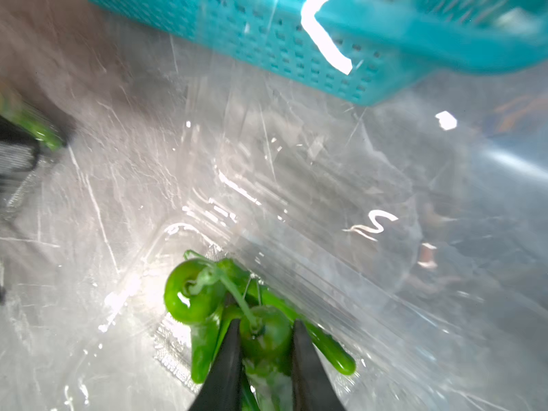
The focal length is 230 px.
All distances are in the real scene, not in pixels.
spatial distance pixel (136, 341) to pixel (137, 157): 141 mm.
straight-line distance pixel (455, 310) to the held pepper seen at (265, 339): 159 mm.
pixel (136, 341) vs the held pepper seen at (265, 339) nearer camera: The held pepper seen at (265, 339).
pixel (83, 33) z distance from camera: 212 mm.
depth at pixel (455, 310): 168 mm.
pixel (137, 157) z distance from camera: 195 mm.
